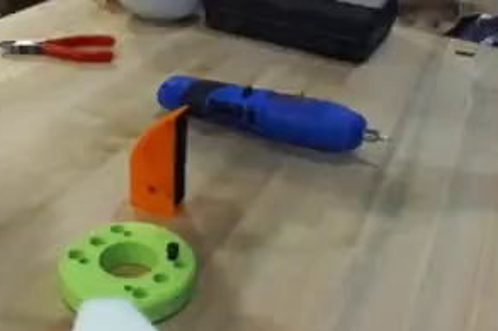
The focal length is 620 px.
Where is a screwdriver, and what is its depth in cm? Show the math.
Pixel: (301, 121)
Opposite edges: (159, 94), (383, 136)
Apparent size = sqrt((383 - 159)^2 + (136 - 94)^2) = 228 px
True size: about 22.8 cm
Distance from the camera = focal length * true size / apparent size = 620 * 22.8 / 228 = 62.0 cm
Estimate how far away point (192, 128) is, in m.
0.612
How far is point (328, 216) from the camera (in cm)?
50.8
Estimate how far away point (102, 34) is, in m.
0.760
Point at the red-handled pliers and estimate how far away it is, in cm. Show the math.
Pixel: (85, 48)
Opposite edges: (2, 48), (111, 48)
Apparent size = 111 - 2 = 109 px
True size: about 12.5 cm
Distance from the camera = focal length * true size / apparent size = 620 * 12.5 / 109 = 71.1 cm
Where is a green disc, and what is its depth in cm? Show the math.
Pixel: (128, 260)
Opposite edges: (61, 259), (193, 279)
Apparent size = sqrt((193 - 61)^2 + (279 - 259)^2) = 134 px
True size: about 8.7 cm
Distance from the camera = focal length * true size / apparent size = 620 * 8.7 / 134 = 40.3 cm
